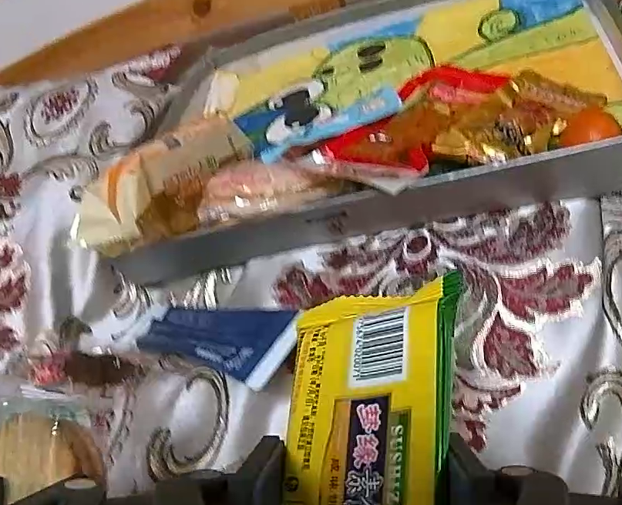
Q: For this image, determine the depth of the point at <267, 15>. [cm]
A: 49.9 cm
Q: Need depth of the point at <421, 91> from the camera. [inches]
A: 14.3 in
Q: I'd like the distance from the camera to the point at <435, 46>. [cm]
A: 42.4 cm
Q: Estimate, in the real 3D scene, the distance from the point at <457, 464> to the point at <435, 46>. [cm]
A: 38.4 cm
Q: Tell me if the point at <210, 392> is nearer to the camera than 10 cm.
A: No
